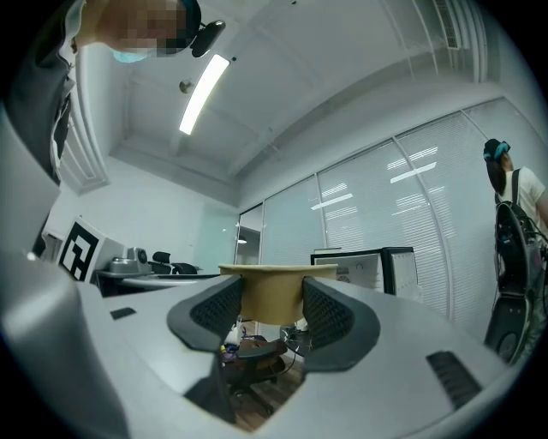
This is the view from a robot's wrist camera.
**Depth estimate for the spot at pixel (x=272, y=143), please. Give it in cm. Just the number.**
236.0

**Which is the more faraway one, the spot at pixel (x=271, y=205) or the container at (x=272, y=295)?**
spot at pixel (x=271, y=205)

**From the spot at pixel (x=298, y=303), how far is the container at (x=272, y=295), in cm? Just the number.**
2.6

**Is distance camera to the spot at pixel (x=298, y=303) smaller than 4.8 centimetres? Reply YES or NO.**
NO

